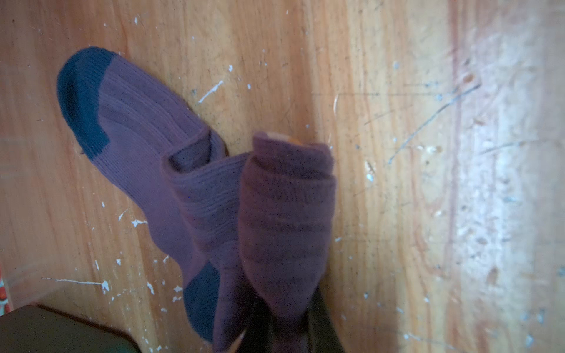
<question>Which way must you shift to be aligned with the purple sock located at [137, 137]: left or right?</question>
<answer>left</answer>
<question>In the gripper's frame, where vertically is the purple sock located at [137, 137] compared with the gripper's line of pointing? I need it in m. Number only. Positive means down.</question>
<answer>-0.050</answer>
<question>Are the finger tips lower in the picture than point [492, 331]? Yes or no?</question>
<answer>No</answer>
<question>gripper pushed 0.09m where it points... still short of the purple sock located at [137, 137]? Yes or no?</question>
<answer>No</answer>
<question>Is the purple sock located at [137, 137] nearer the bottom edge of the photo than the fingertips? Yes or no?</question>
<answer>No</answer>
